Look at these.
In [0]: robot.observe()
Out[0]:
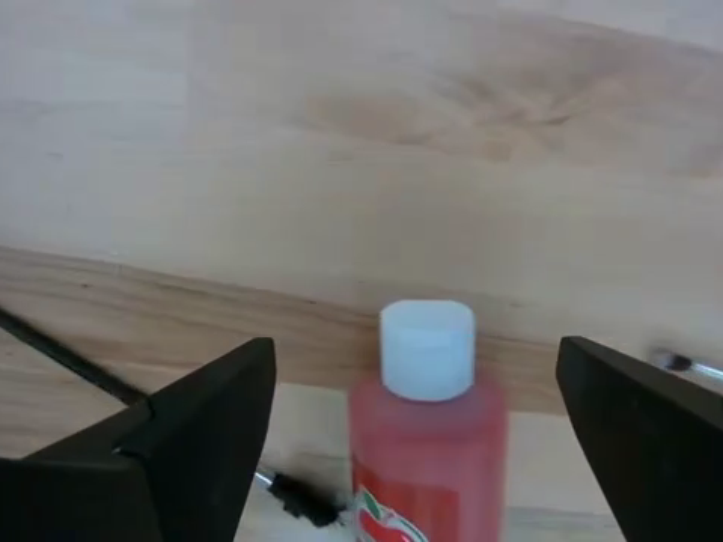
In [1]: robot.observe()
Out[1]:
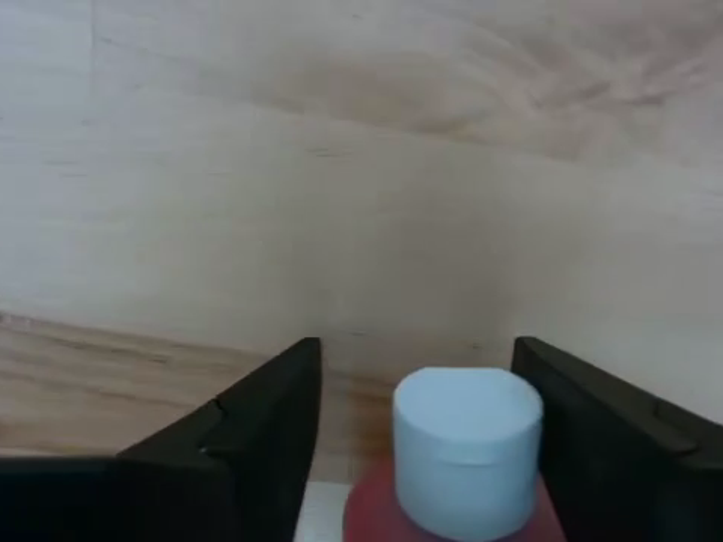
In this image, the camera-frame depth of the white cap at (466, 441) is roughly 7.7 centimeters.
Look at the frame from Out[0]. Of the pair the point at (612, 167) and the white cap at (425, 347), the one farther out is the point at (612, 167).
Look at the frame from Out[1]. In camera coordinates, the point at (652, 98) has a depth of 9.8 centimeters.
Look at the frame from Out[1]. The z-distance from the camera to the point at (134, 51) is 9.4 centimeters.
